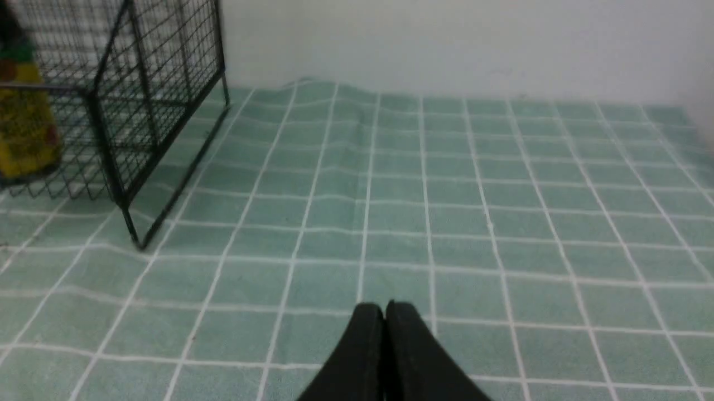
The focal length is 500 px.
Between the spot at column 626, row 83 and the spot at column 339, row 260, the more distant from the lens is the spot at column 626, row 83.
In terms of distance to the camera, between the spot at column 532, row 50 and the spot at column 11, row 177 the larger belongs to the spot at column 532, row 50.
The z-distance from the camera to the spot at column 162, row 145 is 38.4 cm.
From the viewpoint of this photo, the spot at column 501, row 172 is 45.2 cm away.
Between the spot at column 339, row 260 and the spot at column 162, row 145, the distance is 16.3 cm.
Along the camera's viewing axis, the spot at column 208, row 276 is 33.5 cm out.
